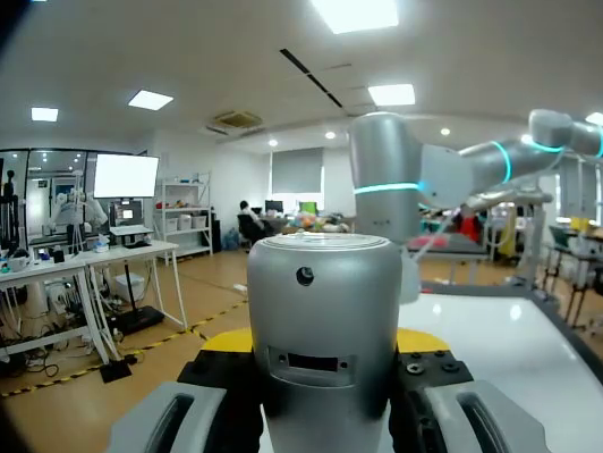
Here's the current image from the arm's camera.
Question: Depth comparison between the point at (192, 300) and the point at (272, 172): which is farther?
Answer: the point at (272, 172)

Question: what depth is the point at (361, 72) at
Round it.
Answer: ~2.4 m

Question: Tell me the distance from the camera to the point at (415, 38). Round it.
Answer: ~1.5 m

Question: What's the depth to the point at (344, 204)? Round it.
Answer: ~5.0 m

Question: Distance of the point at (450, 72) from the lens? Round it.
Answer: ~2.0 m

